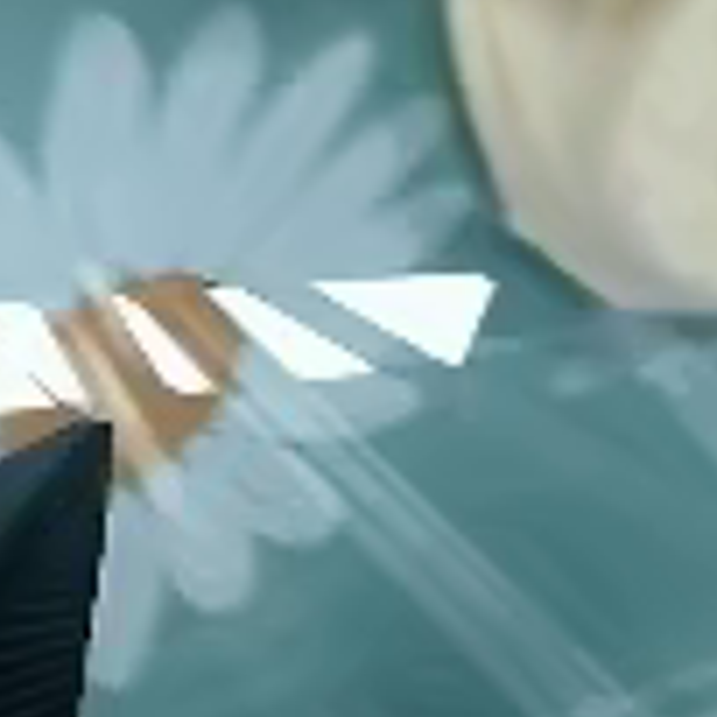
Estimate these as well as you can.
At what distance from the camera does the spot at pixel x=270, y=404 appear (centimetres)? 26.8
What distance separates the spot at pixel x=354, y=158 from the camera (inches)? 9.9
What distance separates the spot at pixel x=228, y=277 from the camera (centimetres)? 24.9
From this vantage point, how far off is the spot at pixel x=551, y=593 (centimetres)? 34.5
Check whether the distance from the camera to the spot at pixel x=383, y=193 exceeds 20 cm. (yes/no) Yes.
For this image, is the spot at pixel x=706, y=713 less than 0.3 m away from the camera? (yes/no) No.
